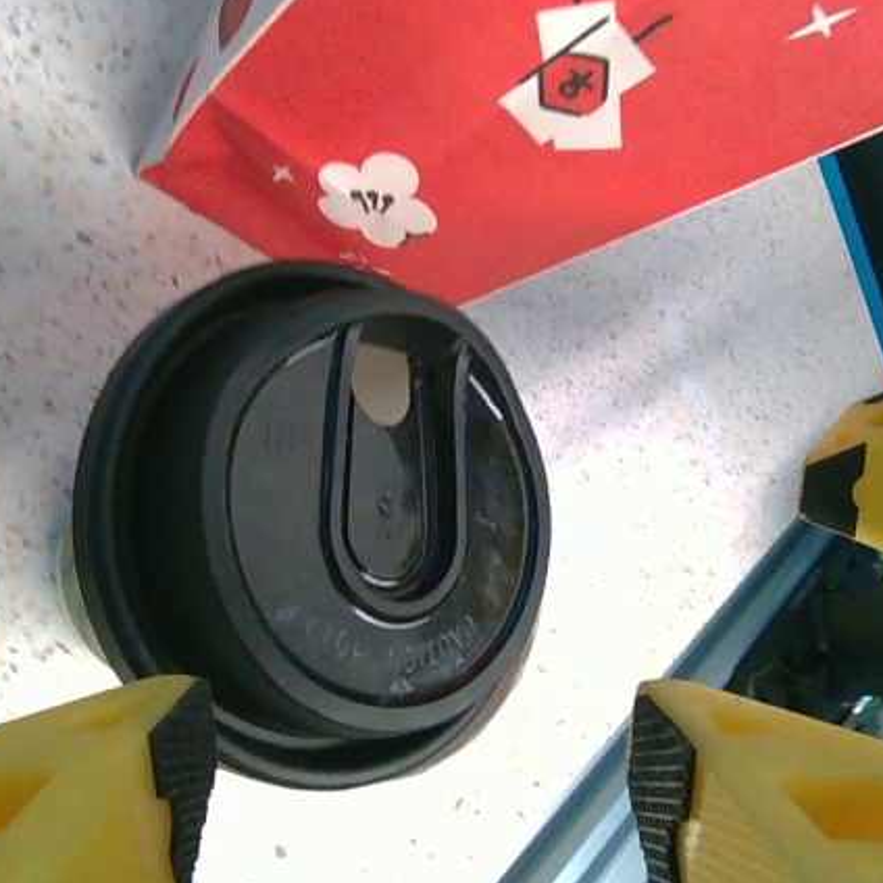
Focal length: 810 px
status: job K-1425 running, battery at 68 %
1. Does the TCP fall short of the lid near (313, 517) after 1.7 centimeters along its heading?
Yes.
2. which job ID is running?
Job K-1425.
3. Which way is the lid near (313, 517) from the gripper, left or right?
left
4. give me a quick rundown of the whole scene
A lidded cup sits on a pale speckled surface, seen from above, next to a red package with printed decorations. Yellow gripper parts with dark ridged pads show at the lower corners. Part of another yellow and black object and some dark items with blue edges are visible on the right.
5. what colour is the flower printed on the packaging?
The printed flower is white with small dark marks in the middle.
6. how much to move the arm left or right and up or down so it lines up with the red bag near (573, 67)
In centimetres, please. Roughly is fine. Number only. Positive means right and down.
3, -6
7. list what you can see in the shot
I can see a cup with a plastic lid, a patterned red package, a speckled surface, yellow gripper parts with dark pads, and some dark blue-edged items at the right.
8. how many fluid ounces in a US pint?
There are 16 US fluid ounces in a US pint.
